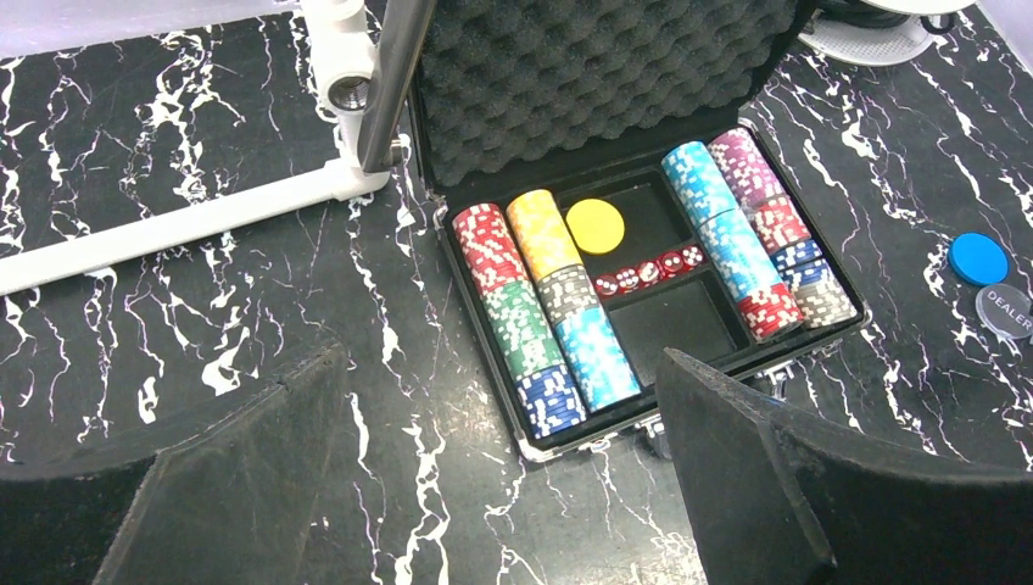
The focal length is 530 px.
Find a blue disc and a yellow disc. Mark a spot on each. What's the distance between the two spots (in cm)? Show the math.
Blue disc: at (977, 258), depth: about 46.7 cm
Yellow disc: at (593, 218), depth: about 44.2 cm
Gap in the image plane: about 35.2 cm
Depth gap = 46.7 - 44.2 = 2.5 cm
Straight-line distance = sqrt(gap in the image plane^2 + depth gap^2) = sqrt(35.2^2 + 2.5^2) = 35.3 cm
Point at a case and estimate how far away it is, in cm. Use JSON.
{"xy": [679, 316], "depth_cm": 42.4}
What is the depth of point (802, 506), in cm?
7.7
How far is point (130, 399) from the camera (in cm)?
37.8
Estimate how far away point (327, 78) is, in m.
0.29
